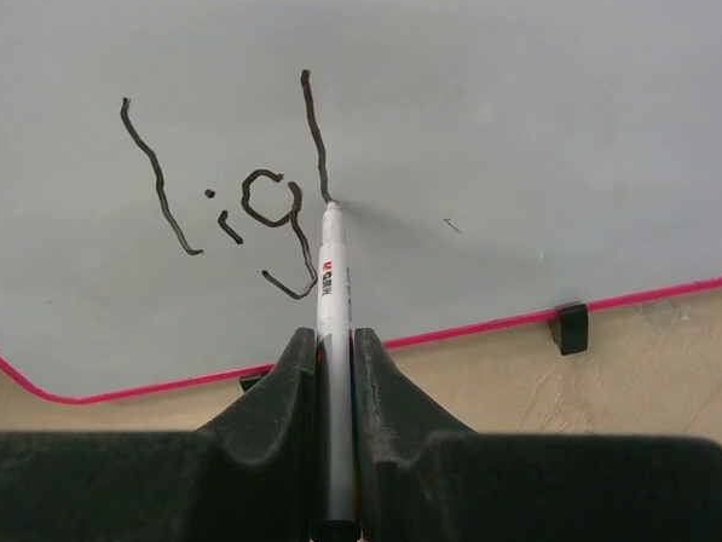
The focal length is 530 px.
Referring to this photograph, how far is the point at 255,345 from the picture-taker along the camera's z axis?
251mm

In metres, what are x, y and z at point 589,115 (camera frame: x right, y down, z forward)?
(0.076, -0.052, 0.179)

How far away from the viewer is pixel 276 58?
16.1 cm

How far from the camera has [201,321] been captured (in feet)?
0.780

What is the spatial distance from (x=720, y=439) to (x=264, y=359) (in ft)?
0.748

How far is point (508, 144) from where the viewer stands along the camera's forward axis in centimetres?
18.5

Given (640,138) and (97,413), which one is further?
(97,413)

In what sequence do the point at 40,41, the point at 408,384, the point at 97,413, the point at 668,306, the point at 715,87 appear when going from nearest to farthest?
the point at 408,384 → the point at 40,41 → the point at 715,87 → the point at 668,306 → the point at 97,413

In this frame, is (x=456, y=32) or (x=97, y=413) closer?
(x=456, y=32)

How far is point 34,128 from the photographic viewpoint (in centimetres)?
17.1

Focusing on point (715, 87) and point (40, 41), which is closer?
point (40, 41)

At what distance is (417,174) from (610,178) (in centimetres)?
7.1

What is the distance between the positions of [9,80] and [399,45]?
12.1 cm

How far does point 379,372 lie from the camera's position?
106 millimetres

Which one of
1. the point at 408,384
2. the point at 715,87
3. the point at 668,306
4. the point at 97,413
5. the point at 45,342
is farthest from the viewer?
the point at 97,413

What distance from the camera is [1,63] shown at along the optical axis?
0.156 meters

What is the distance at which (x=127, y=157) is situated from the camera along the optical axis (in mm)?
180

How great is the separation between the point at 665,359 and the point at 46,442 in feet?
0.966

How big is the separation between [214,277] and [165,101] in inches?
3.08

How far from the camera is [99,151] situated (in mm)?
178

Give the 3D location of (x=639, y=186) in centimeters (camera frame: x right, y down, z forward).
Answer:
(10.3, -3.1, 19.9)

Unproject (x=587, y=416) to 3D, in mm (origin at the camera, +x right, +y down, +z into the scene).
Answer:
(115, 75, 269)

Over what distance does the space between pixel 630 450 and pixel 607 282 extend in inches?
8.71
